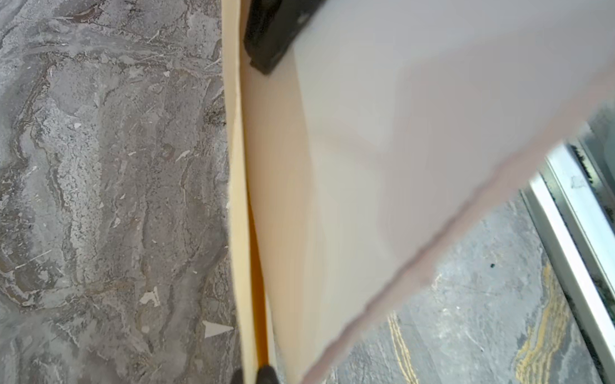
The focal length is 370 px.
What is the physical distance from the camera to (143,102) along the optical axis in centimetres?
29.8

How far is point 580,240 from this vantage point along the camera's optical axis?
27.1cm

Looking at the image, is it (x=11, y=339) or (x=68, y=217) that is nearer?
(x=11, y=339)

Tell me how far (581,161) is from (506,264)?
0.314 ft

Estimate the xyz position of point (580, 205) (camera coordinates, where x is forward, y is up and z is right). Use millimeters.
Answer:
(280, -7, 181)

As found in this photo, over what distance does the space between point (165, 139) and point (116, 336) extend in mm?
138

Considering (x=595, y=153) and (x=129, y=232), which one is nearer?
(x=129, y=232)

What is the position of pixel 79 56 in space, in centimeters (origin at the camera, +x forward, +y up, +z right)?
(31.4, 11.6, -20.9)

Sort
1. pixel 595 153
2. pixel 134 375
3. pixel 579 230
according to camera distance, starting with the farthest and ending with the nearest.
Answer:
pixel 595 153, pixel 579 230, pixel 134 375

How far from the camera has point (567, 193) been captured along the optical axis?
11.17 inches

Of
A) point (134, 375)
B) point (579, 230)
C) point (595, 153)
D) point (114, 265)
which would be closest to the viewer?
point (134, 375)

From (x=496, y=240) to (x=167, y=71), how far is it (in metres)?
0.281

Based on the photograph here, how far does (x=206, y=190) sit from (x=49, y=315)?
13.1cm

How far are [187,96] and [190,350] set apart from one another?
0.604ft

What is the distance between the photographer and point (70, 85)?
0.302 m

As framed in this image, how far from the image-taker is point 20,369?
0.224 meters

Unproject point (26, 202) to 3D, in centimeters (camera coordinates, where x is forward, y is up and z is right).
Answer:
(26.3, -0.8, -21.7)

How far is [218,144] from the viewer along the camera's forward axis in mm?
287

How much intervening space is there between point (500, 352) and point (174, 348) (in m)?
0.198

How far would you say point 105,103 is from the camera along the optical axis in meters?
0.296

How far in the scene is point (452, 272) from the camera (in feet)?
0.853

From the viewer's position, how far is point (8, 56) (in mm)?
312

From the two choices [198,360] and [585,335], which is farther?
[585,335]
